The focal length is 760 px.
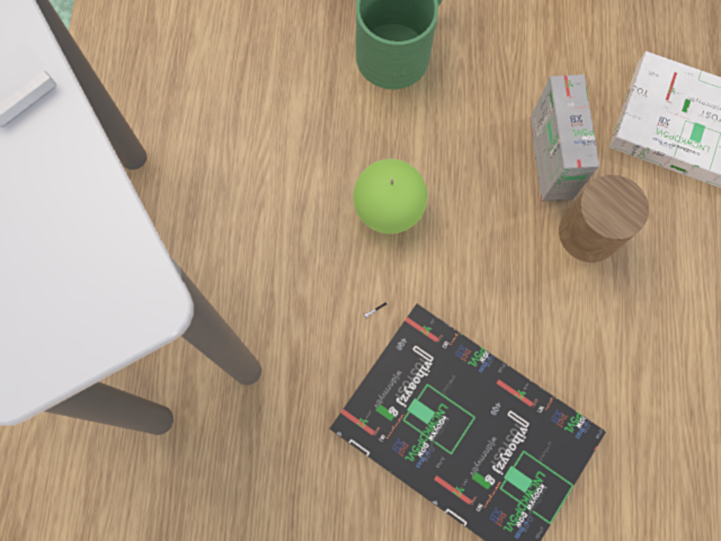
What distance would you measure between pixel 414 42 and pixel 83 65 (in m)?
0.27

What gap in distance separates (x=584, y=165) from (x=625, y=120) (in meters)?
0.11

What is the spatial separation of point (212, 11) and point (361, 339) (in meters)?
0.36

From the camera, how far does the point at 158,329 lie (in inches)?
13.56

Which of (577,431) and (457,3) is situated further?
(457,3)

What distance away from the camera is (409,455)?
2.064 feet

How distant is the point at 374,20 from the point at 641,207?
30.7 cm

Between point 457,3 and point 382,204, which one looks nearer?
point 382,204

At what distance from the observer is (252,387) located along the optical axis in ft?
2.15

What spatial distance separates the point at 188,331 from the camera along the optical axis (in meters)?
0.41

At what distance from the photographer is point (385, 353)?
651mm

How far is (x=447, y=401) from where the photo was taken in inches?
25.23

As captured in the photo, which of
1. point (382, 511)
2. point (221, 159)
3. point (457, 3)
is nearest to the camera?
point (382, 511)

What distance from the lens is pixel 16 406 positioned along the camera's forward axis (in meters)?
0.34

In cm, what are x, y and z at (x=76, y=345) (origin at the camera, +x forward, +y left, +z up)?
(34.2, 12.8, -3.4)

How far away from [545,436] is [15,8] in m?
0.49

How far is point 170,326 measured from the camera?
0.34 m

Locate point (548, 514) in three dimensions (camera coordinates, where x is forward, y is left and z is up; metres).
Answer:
(0.618, -0.153, -0.199)

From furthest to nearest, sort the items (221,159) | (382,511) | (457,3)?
(457,3) > (221,159) > (382,511)

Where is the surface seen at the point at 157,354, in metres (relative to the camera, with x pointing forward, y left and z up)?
(0.661, 0.177, -0.073)

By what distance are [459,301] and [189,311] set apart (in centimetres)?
36.8

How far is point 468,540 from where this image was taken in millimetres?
623
